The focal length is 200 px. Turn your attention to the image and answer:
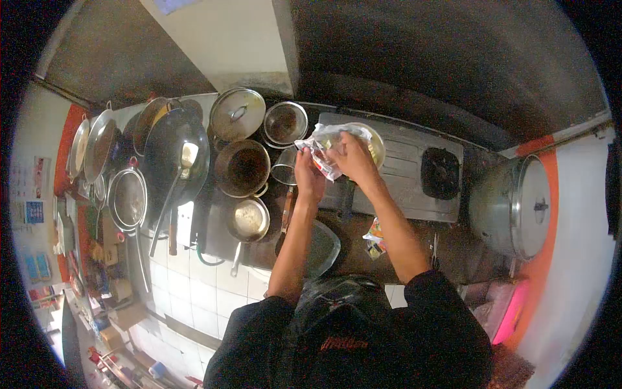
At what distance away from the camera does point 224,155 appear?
0.803m

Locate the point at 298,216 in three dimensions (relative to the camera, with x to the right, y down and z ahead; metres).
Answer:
(-0.041, 0.061, 0.451)

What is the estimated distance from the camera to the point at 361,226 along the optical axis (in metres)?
0.832

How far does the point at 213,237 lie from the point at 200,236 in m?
0.078

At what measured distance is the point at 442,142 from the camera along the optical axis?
748mm

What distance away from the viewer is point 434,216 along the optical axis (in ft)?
2.514

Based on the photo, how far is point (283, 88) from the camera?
2.564 feet

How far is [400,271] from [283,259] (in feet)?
0.873

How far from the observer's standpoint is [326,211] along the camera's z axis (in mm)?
788

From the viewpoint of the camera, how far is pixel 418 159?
757 mm

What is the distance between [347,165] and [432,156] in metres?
0.553

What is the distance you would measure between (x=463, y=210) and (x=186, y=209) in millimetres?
1324

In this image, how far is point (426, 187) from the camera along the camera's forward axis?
0.760 m

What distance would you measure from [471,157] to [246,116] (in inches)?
42.31

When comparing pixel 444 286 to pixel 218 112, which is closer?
pixel 218 112

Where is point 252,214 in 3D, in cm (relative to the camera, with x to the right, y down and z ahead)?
(-27.7, 10.9, 83.5)

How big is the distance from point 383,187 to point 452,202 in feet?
1.996

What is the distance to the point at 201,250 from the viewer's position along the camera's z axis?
83.3 cm

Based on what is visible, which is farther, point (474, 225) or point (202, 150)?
point (474, 225)

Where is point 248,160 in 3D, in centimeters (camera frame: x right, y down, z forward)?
(-28.8, -12.5, 81.1)

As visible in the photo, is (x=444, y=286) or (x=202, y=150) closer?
(x=202, y=150)
